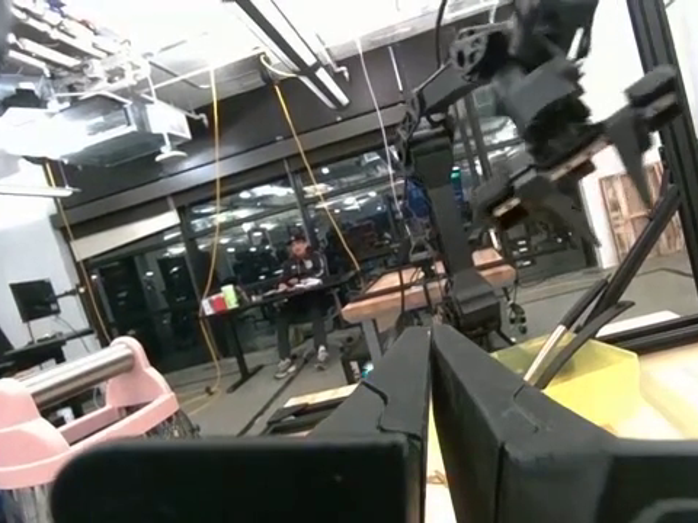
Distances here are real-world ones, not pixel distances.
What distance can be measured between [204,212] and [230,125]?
90.4 cm

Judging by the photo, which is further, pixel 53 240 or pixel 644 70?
pixel 53 240

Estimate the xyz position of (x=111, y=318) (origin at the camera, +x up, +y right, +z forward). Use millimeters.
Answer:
(-579, -2374, 4920)

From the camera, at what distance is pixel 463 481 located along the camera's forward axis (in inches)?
2.94

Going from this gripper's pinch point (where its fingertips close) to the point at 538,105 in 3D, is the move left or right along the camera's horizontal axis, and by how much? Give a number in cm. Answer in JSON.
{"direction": "right", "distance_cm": 13.5}

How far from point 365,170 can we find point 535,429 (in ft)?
15.116

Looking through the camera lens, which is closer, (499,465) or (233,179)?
(499,465)

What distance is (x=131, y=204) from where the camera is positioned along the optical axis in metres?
4.922

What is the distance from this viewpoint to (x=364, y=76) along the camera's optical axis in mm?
4516

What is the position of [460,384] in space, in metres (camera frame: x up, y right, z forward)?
(-0.020, 0.018, 0.074)

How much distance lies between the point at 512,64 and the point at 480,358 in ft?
1.377

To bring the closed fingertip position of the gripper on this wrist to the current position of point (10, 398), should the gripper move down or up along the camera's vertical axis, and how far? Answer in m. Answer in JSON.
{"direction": "down", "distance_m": 0.110}

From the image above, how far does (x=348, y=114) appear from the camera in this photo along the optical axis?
4.566m

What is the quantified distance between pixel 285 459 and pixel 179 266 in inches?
202.50

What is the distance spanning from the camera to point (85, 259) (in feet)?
16.357

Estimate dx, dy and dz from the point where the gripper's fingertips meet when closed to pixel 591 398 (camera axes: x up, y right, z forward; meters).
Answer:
(-0.143, 0.267, 0.423)

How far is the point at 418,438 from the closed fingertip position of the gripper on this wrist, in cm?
5.1

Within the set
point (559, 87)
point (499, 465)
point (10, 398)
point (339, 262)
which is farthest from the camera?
point (339, 262)

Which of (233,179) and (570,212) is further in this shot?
(233,179)

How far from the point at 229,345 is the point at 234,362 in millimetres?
175

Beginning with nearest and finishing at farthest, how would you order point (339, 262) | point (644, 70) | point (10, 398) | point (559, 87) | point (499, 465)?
point (499, 465) → point (559, 87) → point (10, 398) → point (644, 70) → point (339, 262)

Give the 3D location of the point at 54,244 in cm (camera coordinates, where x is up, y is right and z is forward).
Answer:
(16.4, -290.3, 489.8)

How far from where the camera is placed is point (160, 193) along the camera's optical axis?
488.7cm

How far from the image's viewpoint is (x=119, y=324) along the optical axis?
4922 mm

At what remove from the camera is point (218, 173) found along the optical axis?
4803mm

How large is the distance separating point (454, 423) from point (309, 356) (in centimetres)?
426.6

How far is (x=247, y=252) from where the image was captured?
476.5cm
